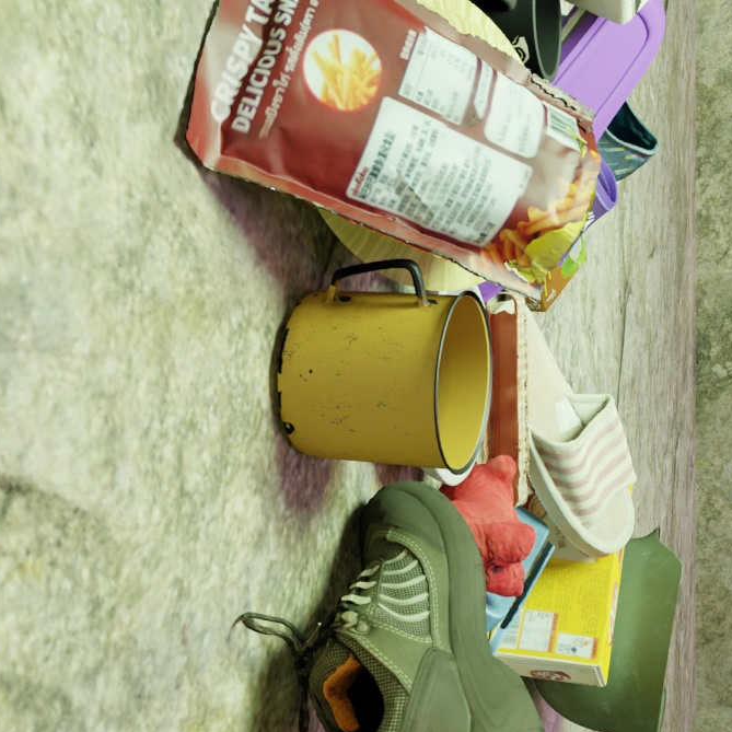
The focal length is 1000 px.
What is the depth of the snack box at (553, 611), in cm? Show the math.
Opposite edges: (559, 558), (559, 681)
True span across the view: about 12.3 cm
Span in the image = 681 - 558 = 123 px
Depth = focal length * true span / span in the image = 1000 * 12.3 / 123 = 100.0 cm
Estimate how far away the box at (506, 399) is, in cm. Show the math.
Opposite edges: (513, 296), (516, 503)
True span across the view: about 17.1 cm
Span in the image = sqrt((516 - 513)^2 + (503 - 296)^2) = 207 px
Depth = focal length * true span / span in the image = 1000 * 17.1 / 207 = 82.6 cm
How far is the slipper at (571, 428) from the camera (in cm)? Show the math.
Opposite edges: (506, 296), (594, 559)
True span across the view: about 25.2 cm
Span in the image = sqrt((594 - 506)^2 + (559 - 296)^2) = 277 px
Depth = focal length * true span / span in the image = 1000 * 25.2 / 277 = 91.0 cm
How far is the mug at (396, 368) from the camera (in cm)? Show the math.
Opposite edges: (273, 371), (491, 371)
True span across the view: about 12.1 cm
Span in the image = 491 - 273 = 218 px
Depth = focal length * true span / span in the image = 1000 * 12.1 / 218 = 55.5 cm
